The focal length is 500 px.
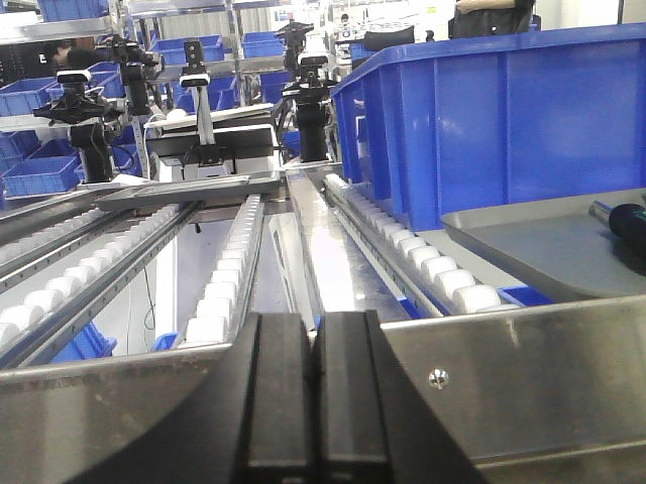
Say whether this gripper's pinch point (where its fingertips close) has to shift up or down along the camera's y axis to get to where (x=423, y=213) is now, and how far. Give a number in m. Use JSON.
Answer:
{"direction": "up", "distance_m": 0.037}

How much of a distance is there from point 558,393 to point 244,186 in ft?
2.486

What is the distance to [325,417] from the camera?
0.256 feet

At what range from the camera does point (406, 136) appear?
0.456 metres

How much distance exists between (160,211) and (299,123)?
595mm

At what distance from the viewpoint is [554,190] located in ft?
1.565

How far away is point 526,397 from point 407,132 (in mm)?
291

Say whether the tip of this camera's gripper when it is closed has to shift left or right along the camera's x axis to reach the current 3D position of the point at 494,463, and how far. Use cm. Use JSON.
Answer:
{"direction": "right", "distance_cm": 6.9}

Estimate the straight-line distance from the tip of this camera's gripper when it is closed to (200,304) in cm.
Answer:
23.2

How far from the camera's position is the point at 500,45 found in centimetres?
43.4

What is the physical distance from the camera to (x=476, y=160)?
1.525 ft

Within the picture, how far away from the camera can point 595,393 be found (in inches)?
8.28

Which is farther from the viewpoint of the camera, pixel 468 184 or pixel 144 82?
pixel 144 82

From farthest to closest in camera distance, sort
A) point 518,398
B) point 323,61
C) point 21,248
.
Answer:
point 323,61 > point 21,248 > point 518,398

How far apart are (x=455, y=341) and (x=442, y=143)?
0.285m

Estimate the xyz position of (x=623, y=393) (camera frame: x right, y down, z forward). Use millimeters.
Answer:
(131, 73, 211)

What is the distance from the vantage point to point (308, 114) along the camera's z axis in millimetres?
1334

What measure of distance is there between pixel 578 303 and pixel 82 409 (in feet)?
0.673

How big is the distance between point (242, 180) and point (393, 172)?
1.737 feet

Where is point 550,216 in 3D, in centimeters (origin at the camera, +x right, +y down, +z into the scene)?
(21.8, -0.4, 45.7)

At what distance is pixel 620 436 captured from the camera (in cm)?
20.9

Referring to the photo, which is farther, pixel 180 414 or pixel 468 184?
pixel 468 184

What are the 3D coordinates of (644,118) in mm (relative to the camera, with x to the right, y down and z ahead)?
(311, -96, 469)

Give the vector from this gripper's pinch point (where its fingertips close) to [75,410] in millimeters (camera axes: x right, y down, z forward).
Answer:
(-90, 42, 69)

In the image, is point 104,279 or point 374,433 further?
point 104,279

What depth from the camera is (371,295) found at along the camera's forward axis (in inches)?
12.12

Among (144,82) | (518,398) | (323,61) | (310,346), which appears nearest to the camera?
(310,346)
